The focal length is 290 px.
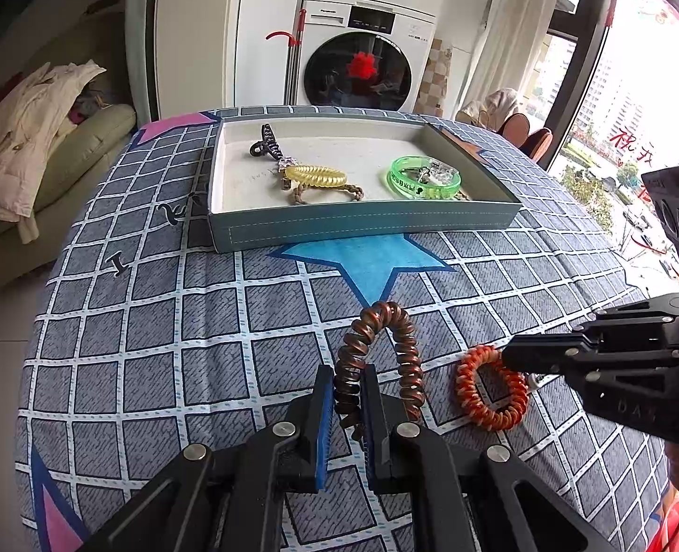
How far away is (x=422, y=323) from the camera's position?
0.184 metres

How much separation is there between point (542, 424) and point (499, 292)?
0.113 meters

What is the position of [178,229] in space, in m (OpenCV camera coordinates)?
(-0.133, -0.040, 0.212)

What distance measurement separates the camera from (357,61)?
1.039 m

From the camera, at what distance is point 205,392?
0.135 m

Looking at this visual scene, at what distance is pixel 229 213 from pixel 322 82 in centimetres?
124.5

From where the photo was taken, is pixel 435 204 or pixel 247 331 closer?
pixel 247 331

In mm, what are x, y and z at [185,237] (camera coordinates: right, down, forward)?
(-122, -32, 207)

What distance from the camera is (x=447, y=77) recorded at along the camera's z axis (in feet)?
3.927

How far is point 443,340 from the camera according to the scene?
176 millimetres

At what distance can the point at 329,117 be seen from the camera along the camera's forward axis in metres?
0.345

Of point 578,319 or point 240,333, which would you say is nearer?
point 240,333

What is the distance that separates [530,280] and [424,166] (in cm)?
16.5

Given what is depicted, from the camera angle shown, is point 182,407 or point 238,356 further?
point 238,356

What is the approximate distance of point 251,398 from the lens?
13.6cm

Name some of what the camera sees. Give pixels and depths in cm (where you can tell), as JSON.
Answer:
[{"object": "shallow grey tray", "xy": [363, 224], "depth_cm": 22.0}, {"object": "brown coil band", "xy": [377, 353]}, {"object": "blue star", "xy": [368, 264], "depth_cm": 21.2}, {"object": "bench", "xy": [155, 306], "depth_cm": 16.5}]

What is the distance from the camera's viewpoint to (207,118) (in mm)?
396

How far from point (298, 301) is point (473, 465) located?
141 mm
